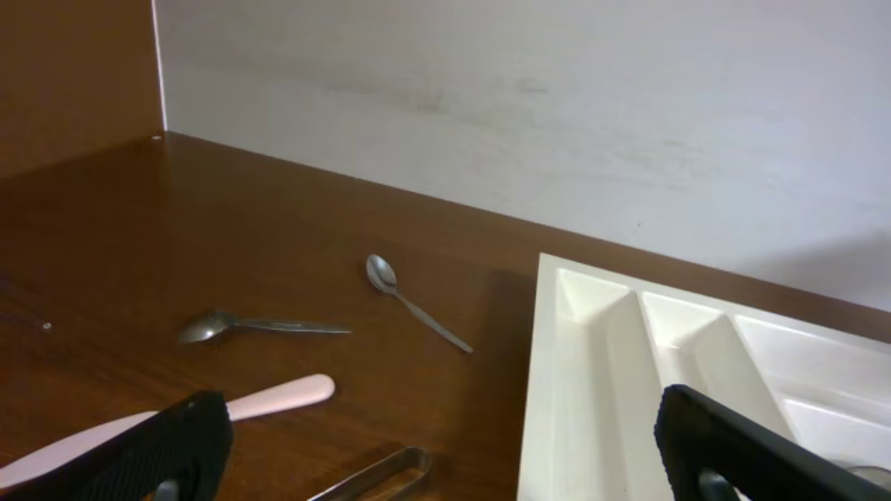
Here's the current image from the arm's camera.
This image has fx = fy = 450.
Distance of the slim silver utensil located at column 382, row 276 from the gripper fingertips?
13.7 inches
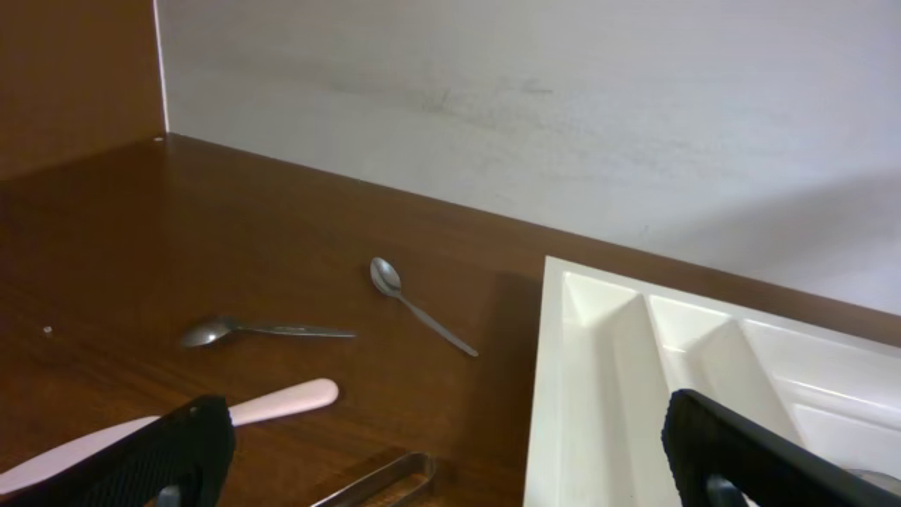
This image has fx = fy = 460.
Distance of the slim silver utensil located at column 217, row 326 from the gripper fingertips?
11.9 inches
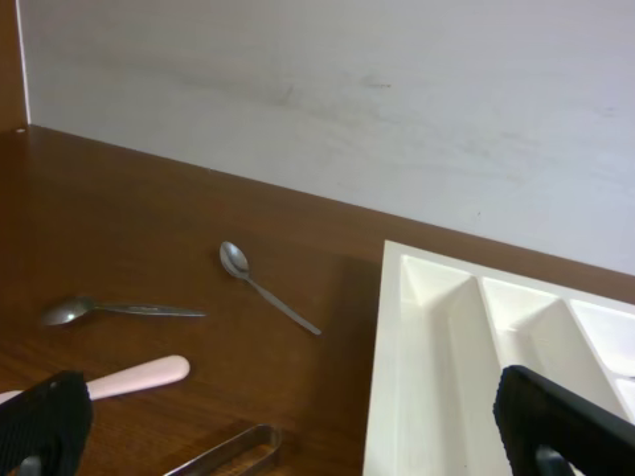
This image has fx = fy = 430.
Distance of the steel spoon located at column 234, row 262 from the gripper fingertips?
13.4 inches
